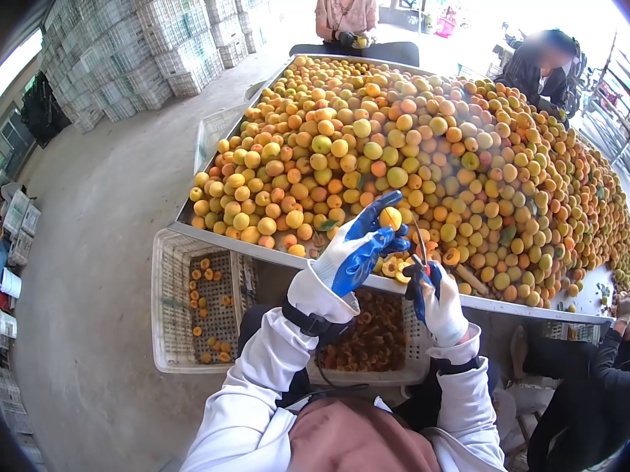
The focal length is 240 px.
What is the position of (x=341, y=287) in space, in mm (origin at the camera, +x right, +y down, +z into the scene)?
(35, 70, 319)

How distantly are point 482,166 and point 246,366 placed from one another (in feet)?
2.177

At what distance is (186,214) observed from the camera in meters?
0.619

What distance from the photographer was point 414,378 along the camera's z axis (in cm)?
53.4

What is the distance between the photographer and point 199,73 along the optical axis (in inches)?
59.58

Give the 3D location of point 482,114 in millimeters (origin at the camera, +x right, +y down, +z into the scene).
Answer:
(444, -325, 467)

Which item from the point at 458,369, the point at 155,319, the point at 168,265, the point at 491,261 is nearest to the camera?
the point at 458,369

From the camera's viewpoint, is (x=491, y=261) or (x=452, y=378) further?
(x=491, y=261)

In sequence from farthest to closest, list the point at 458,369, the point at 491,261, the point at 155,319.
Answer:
the point at 155,319 → the point at 491,261 → the point at 458,369

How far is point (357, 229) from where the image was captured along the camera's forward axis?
32.4 centimetres

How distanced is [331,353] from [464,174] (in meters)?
0.661

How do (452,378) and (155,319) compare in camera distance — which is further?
(155,319)

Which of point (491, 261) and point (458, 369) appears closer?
point (458, 369)

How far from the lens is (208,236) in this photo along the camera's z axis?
555 mm

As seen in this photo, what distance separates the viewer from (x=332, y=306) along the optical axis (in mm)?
316

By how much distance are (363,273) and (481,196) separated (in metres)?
0.403

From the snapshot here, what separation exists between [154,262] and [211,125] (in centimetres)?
77.5

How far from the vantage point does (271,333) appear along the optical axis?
336 mm

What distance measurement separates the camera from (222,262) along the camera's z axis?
99.9cm

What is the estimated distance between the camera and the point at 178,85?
156.7cm

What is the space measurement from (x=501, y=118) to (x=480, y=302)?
1.583ft

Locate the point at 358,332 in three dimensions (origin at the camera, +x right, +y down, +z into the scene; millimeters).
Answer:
(143, 320, 749)

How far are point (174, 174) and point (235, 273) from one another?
0.945 m
